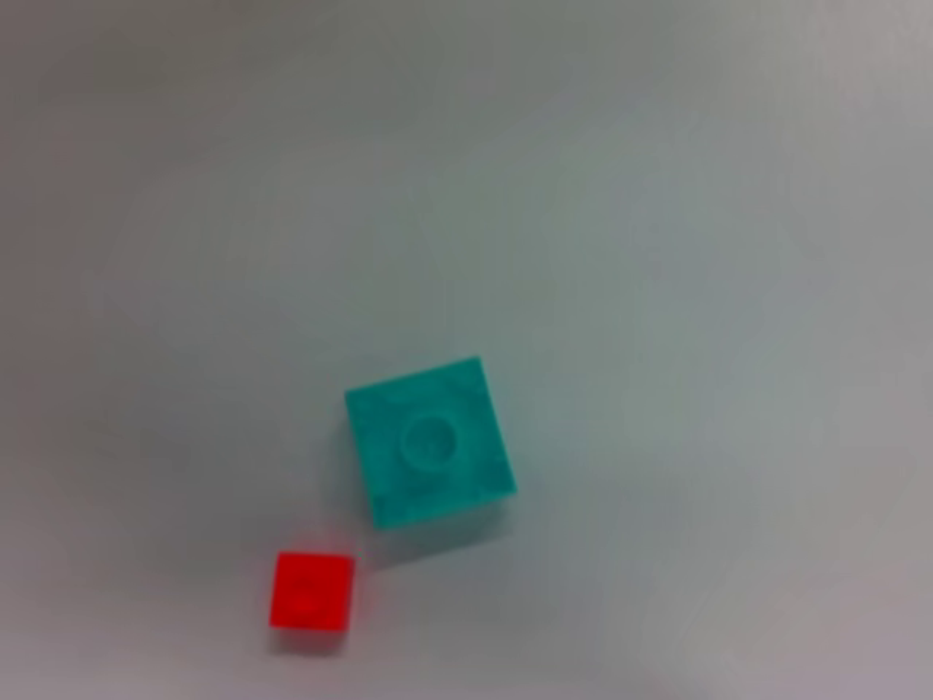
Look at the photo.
### What width must the gripper clear to close on the red block at x=312, y=589?
1.8 cm.

### Compute the norm of the vector from the teal block at x=430, y=460 to the red block at x=312, y=589.
3.9 cm.

### What depth does the camera see the teal block at x=430, y=460 at?
20.4 cm.

